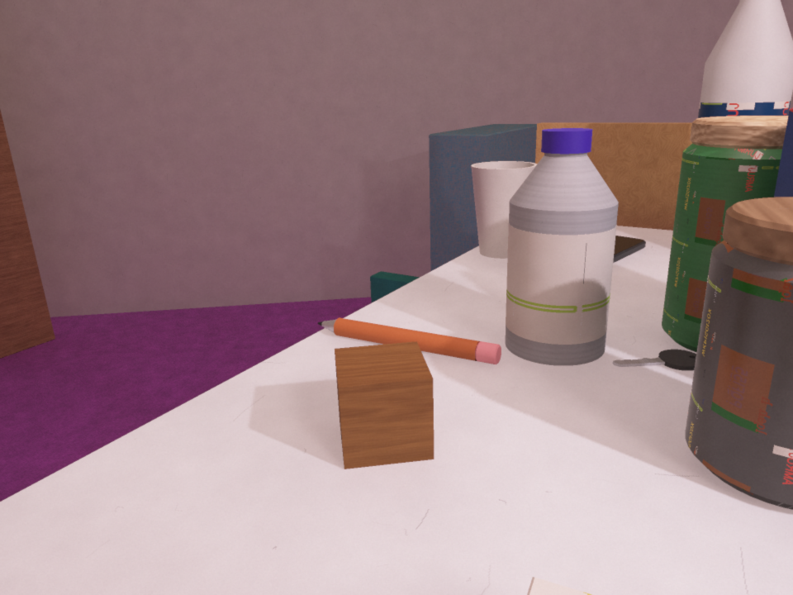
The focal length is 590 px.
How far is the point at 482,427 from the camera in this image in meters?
0.316

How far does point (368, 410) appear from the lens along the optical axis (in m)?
0.277

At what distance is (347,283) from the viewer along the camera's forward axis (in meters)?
3.120

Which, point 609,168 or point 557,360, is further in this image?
point 609,168

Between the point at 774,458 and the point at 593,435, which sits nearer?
the point at 774,458

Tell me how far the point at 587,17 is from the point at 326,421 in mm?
2999

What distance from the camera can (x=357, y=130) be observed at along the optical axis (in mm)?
2875

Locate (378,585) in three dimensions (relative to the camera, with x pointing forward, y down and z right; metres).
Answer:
(0.218, 0.105, -0.007)

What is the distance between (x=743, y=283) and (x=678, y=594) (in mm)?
120

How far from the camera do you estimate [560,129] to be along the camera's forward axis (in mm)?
372

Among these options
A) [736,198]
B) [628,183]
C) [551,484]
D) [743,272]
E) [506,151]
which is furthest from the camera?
[506,151]

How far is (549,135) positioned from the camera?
1.180ft

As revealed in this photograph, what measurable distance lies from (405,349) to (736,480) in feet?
0.521

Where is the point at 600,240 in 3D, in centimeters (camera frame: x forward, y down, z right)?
(35.9, -3.4, 12.3)

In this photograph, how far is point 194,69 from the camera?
2.717 metres

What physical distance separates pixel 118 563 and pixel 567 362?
272 millimetres

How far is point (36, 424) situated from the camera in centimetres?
202.1
